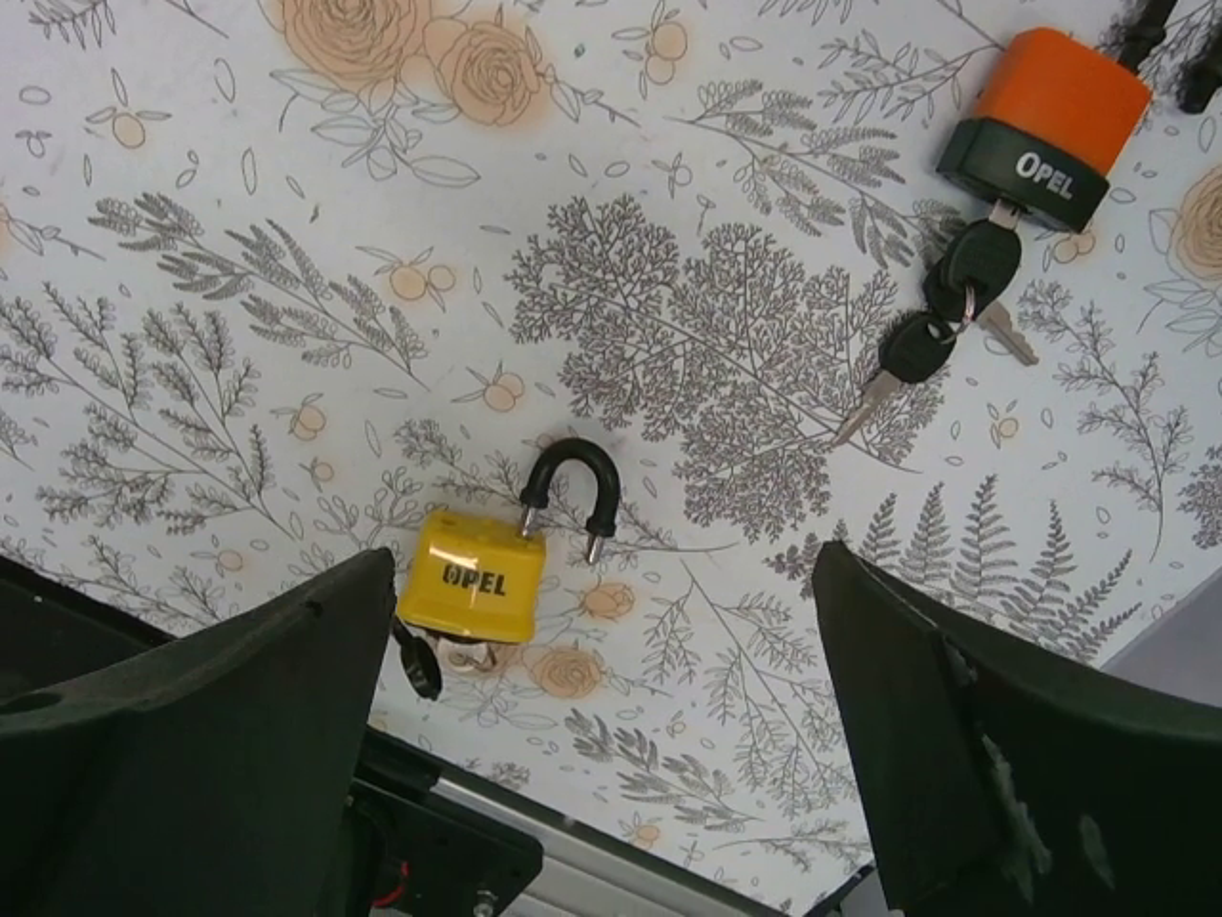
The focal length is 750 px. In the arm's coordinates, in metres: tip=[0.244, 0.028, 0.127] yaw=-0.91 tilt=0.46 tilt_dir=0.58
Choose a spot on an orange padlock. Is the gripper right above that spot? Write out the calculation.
Orange padlock: pixel (1054, 119)
Where the gripper would land: (595, 384)
Error right in the image ≈ 0.127 m
Error up in the image ≈ 0.082 m
Image right, in the arm's axes = (cos(yaw), sin(yaw)) = (cos(-0.91), sin(-0.91)) = (0.614, -0.790)
Image up, in the arm's axes = (-sin(yaw), cos(yaw)) = (0.790, 0.614)
Move = error right * image right + error up * image up = 0.127 * (0.614, -0.790) + 0.082 * (0.790, 0.614) = (0.143, -0.050) m
Target = tip + move = (0.244, 0.028) + (0.143, -0.050) = (0.387, -0.022) m
Length of the move = sqrt(0.143^2 + (-0.050)^2) = 0.151 m
Lined up (within 0.02 m)? 0.151 >= 0.02, so no
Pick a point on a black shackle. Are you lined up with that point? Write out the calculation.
Black shackle: pixel (566, 449)
Where the gripper would land: (595, 384)
Error right in the image ≈ -0.011 m
Error up in the image ≈ -0.022 m
Image right, in the arm's axes = (cos(yaw), sin(yaw)) = (cos(-0.91), sin(-0.91)) = (0.614, -0.790)
Image up, in the arm's axes = (-sin(yaw), cos(yaw)) = (0.790, 0.614)
Move = error right * image right + error up * image up = -0.011 * (0.614, -0.790) + (-0.022) * (0.790, 0.614) = (-0.024, -0.005) m
Target = tip + move = (0.244, 0.028) + (-0.024, -0.005) = (0.220, 0.023) m
Length of the move = sqrt((-0.024)^2 + (-0.005)^2) = 0.025 m
Lined up (within 0.02 m)? 0.025 >= 0.02, so no
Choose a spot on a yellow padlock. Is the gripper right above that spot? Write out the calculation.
Yellow padlock: pixel (478, 568)
Where the gripper would land: (595, 384)
Error right in the image ≈ -0.041 m
Error up in the image ≈ -0.056 m
Image right, in the arm's axes = (cos(yaw), sin(yaw)) = (cos(-0.91), sin(-0.91)) = (0.614, -0.790)
Image up, in the arm's axes = (-sin(yaw), cos(yaw)) = (0.790, 0.614)
Move = error right * image right + error up * image up = -0.041 * (0.614, -0.790) + (-0.056) * (0.790, 0.614) = (-0.069, -0.002) m
Target = tip + move = (0.244, 0.028) + (-0.069, -0.002) = (0.175, 0.026) m
Length of the move = sqrt((-0.069)^2 + (-0.002)^2) = 0.069 m
Lined up (within 0.02 m)? 0.069 >= 0.02, so no
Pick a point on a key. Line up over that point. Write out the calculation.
Key: pixel (919, 344)
Where the gripper would land: (595, 384)
Error right in the image ≈ 0.107 m
Error up in the image ≈ 0.014 m
Image right, in the arm's axes = (cos(yaw), sin(yaw)) = (cos(-0.91), sin(-0.91)) = (0.614, -0.790)
Image up, in the arm's axes = (-sin(yaw), cos(yaw)) = (0.790, 0.614)
Move = error right * image right + error up * image up = 0.107 * (0.614, -0.790) + 0.014 * (0.790, 0.614) = (0.077, -0.076) m
Target = tip + move = (0.244, 0.028) + (0.077, -0.076) = (0.321, -0.048) m
Length of the move = sqrt(0.077^2 + (-0.076)^2) = 0.108 m
Already lined up (within 0.02 m)? 0.108 >= 0.02, so no
